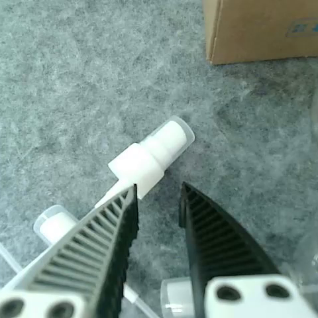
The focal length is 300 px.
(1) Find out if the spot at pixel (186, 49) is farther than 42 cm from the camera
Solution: No
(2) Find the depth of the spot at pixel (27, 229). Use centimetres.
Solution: 15.2 cm
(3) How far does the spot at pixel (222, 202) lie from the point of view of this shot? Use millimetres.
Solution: 146 mm
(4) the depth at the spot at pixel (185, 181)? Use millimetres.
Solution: 151 mm
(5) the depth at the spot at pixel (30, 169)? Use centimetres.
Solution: 15.8 cm
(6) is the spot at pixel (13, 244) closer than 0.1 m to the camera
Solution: No
